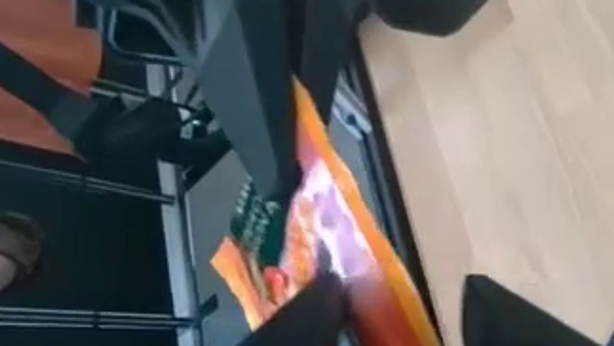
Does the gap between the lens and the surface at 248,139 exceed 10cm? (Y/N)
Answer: Y.
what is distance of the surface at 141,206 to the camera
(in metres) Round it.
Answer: Roughly 2.54m.
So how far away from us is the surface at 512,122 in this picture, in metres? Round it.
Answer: Roughly 0.43m.
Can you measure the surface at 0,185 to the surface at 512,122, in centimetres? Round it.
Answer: Roughly 226cm.
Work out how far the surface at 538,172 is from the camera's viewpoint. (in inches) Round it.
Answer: Roughly 16in.
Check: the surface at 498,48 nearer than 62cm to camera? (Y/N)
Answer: Y.
